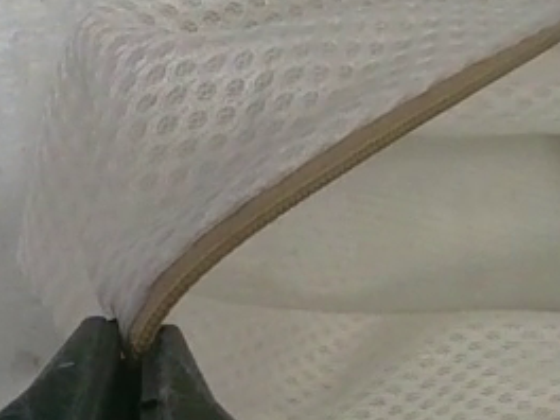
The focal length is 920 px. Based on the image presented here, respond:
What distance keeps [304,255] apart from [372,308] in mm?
25

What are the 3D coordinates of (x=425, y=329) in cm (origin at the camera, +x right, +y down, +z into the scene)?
(3.6, 3.0, 23.6)

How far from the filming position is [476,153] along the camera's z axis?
0.257 m

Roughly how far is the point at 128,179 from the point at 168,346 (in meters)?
0.035

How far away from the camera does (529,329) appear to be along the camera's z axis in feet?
0.763

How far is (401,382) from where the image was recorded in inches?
9.00

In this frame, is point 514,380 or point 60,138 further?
point 514,380

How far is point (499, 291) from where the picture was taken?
26.6cm

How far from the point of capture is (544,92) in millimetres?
238

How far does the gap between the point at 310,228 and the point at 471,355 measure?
0.173 feet

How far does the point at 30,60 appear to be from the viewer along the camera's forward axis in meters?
0.221

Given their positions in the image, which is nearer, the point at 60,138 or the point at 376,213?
the point at 60,138

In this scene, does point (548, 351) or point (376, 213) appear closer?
point (548, 351)

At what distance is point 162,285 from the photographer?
0.130 metres

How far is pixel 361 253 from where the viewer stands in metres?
0.255

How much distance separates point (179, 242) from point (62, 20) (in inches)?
4.27

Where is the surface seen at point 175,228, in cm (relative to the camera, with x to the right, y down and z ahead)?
(-1.6, 0.3, 13.8)
